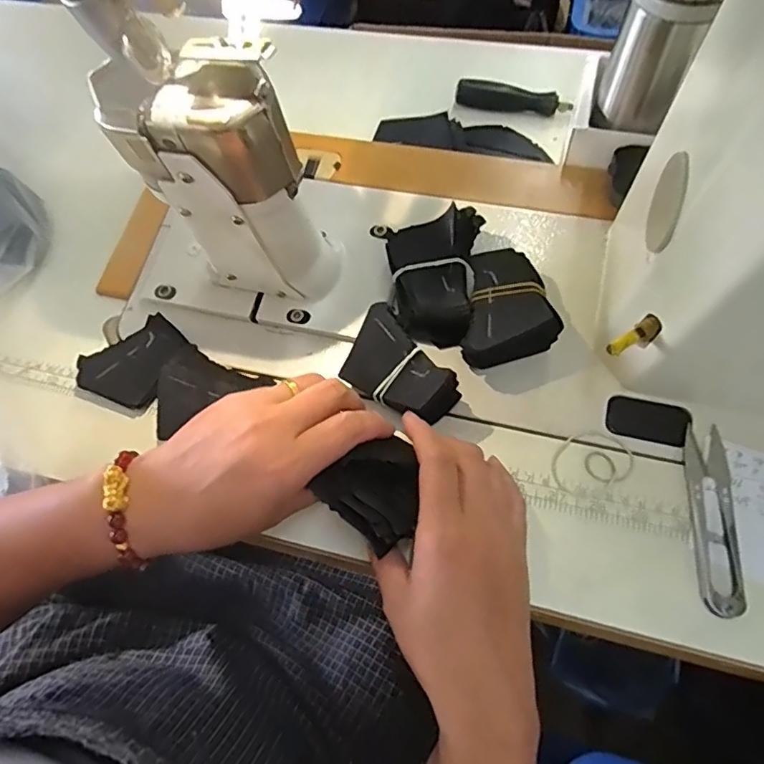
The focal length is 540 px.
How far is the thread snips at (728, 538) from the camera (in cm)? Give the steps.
Opposite edges: (711, 427), (734, 617)
Actual span across the line of sight ≈ 11.7 cm
Span in the image = sqrt((734 - 711)^2 + (617 - 427)^2) = 191 px
Depth = focal length * actual span / span in the image = 540 * 11.7 / 191 = 33.1 cm
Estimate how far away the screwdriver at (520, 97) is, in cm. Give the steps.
Opposite edges: (456, 90), (572, 108)
Actual span across the line of sight ≈ 11.3 cm
Span in the image = sqrt((572 - 456)^2 + (108 - 90)^2) = 117 px
Depth = focal length * actual span / span in the image = 540 * 11.3 / 117 = 52.2 cm
